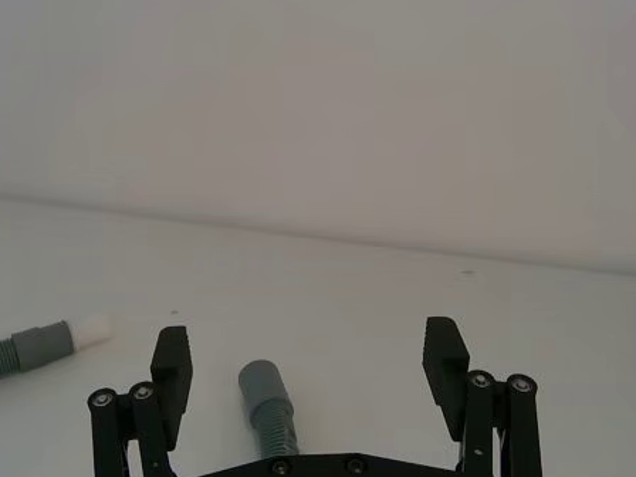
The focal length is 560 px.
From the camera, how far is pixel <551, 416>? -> 0.372 m
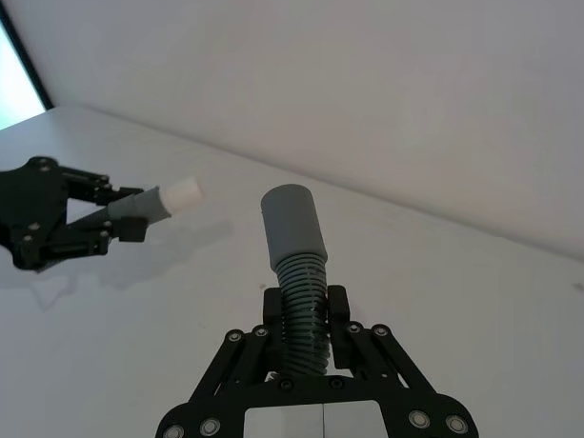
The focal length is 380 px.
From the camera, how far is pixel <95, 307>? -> 0.323 m
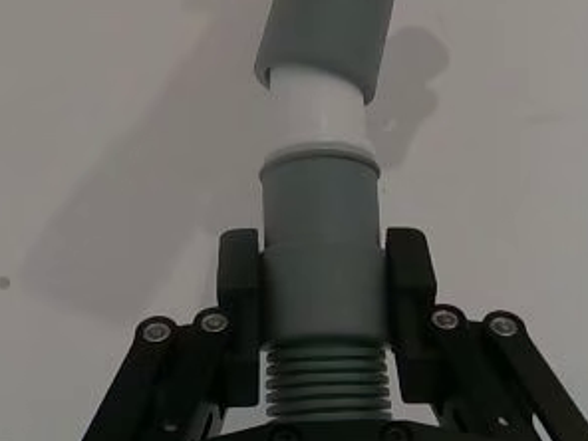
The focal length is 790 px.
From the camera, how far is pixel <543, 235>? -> 0.260 m
